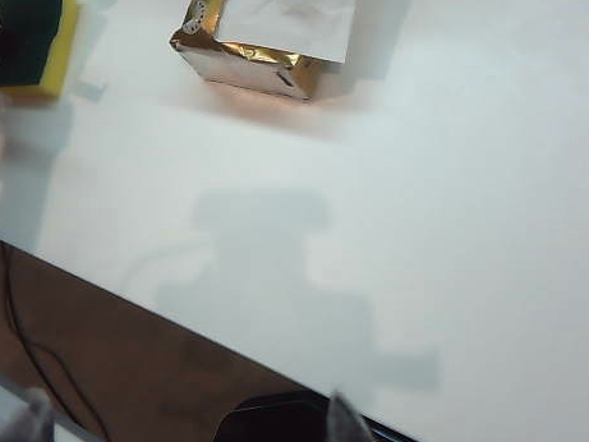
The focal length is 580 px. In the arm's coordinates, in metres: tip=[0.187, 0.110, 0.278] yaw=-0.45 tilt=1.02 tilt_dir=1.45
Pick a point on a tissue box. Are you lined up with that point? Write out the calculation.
Tissue box: at (267, 69)
Going straight down, the gripper lands at: (457, 417)
Gap right in the image ≈ -0.088 m
Gap up in the image ≈ 0.207 m
Image right, in the arm's axes = (cos(yaw), sin(yaw)) = (cos(-0.45), sin(-0.45)) = (0.900, -0.435)
Image up, in the arm's axes = (-sin(yaw), cos(yaw)) = (0.435, 0.900)
Move = gap right · image right + gap up · image up = -0.088 · (0.900, -0.435) + 0.207 · (0.435, 0.900) = (0.011, 0.225) m
Target = tip + move = (0.187, 0.110) + (0.011, 0.225) = (0.198, 0.335) m
Distance to move = √(0.011² + 0.225²) = 0.225 m
Lined up (within 0.02 m)? 0.225 ≥ 0.02, so no
